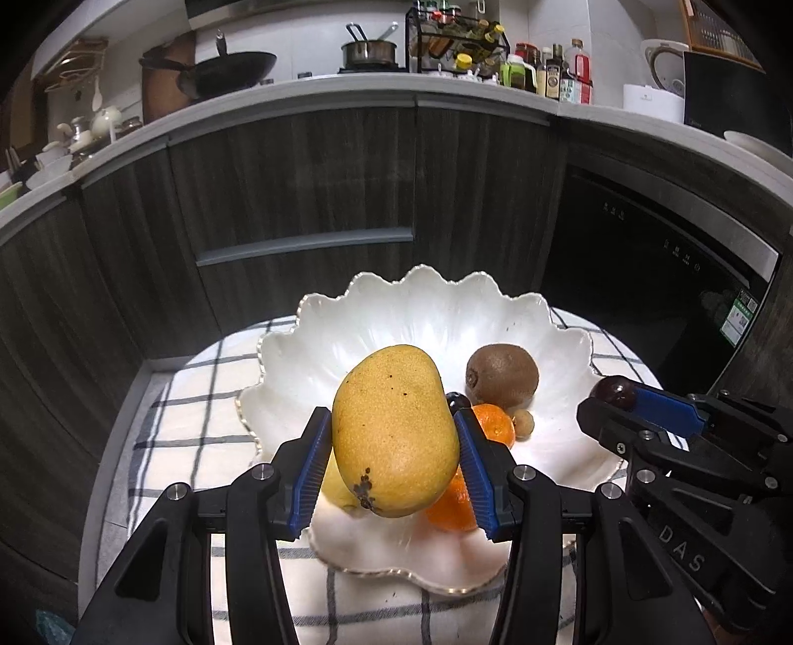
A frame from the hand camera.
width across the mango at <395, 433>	4.5 centimeters
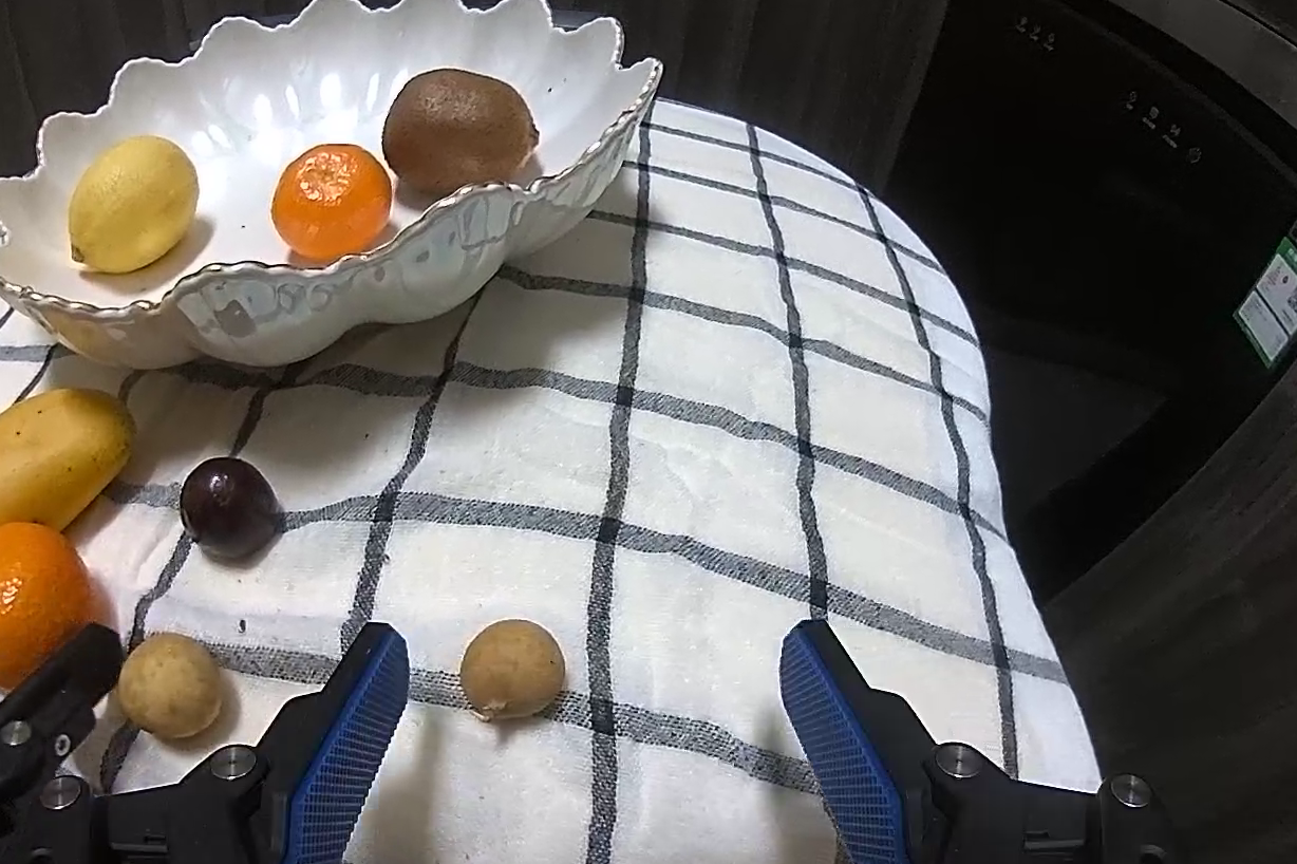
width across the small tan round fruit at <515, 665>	2.3 centimeters
